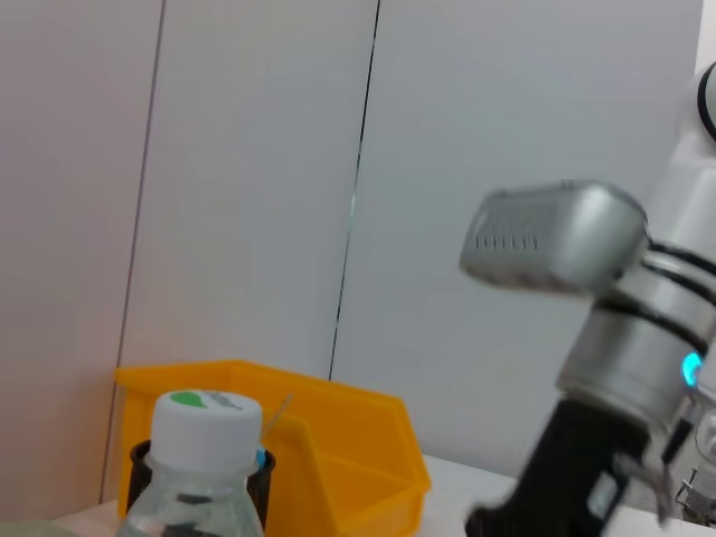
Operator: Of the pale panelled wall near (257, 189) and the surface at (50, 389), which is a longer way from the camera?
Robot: The pale panelled wall near (257, 189) is deeper.
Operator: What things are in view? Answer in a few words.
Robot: Bottle, orange bin, dark container, robot arm, pale wall
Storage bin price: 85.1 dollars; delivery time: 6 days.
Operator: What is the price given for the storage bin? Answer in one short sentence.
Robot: The storage bin costs 85.1 dollars.
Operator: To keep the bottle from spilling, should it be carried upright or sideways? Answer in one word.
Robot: Upright
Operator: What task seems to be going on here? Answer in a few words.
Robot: A robot arm working at a table
